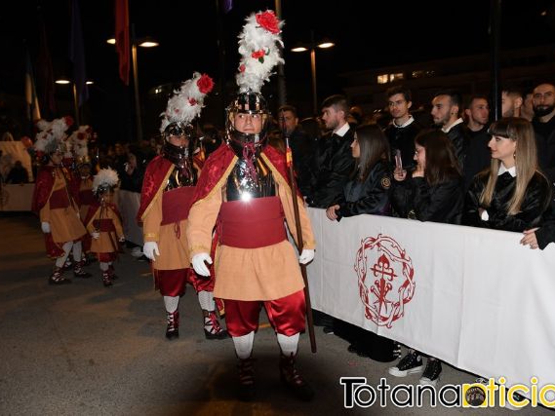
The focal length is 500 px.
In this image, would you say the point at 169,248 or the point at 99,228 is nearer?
the point at 169,248

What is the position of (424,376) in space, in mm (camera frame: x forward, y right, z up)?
(3904, 1145, -1312)

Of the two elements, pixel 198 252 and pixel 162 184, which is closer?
pixel 198 252

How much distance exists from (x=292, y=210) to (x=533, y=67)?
3772 centimetres

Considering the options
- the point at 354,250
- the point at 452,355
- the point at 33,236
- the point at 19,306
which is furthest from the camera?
the point at 33,236

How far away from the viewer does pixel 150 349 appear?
4832 mm

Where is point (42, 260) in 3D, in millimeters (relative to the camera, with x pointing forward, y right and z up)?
(9133, -4319, -968)

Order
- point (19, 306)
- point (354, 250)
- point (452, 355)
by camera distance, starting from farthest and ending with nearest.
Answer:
point (19, 306), point (354, 250), point (452, 355)

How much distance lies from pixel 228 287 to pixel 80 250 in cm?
508

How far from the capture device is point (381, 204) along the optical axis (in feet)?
13.9

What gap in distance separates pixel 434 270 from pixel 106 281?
5144 millimetres

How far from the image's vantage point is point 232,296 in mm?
3656

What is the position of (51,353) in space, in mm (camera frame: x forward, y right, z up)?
(4824, -2196, -1410)

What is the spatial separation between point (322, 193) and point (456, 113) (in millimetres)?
1598

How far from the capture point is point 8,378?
4314mm

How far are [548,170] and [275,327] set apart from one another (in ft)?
8.50

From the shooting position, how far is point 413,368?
4.07 metres

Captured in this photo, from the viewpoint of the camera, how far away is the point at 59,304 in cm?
645

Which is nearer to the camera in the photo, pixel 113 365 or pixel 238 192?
pixel 238 192

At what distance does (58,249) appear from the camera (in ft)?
24.7

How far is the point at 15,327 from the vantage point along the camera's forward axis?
5619 millimetres

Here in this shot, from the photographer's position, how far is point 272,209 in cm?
377

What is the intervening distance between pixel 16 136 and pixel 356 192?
30799 mm
